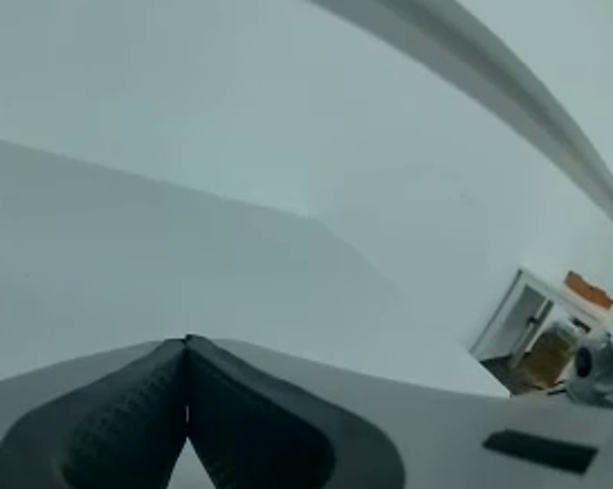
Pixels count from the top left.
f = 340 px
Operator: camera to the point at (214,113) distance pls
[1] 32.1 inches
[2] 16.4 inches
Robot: [1]
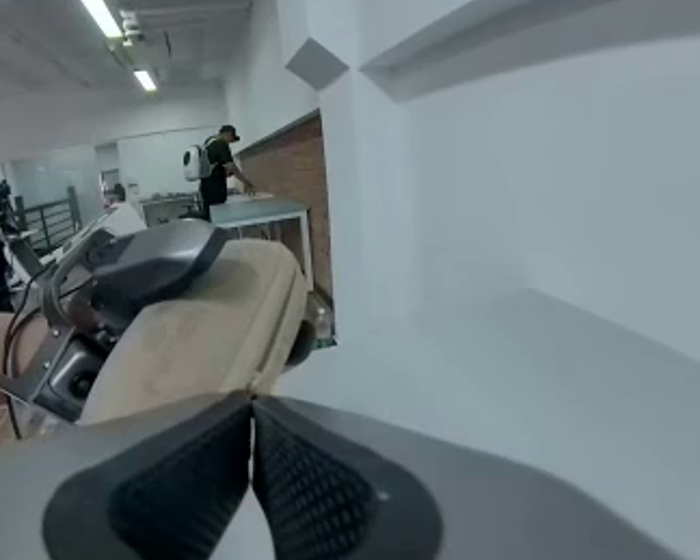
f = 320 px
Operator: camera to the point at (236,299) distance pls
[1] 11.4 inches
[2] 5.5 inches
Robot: [2]
